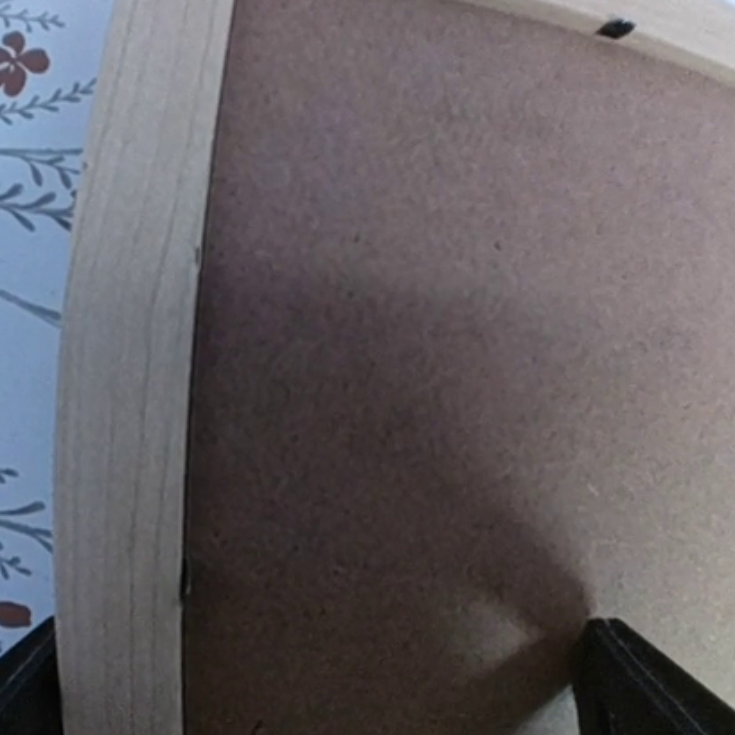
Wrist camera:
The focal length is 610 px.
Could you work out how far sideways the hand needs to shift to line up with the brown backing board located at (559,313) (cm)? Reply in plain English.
3.5 centimeters to the right, roughly.
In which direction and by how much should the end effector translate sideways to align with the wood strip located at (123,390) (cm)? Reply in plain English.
2.9 centimeters to the left, roughly.
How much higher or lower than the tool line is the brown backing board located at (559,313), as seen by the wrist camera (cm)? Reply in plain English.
A correction of 5.2 centimeters up.
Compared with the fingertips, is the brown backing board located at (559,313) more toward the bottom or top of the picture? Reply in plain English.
The brown backing board located at (559,313) is closer to the top edge than the fingertips.
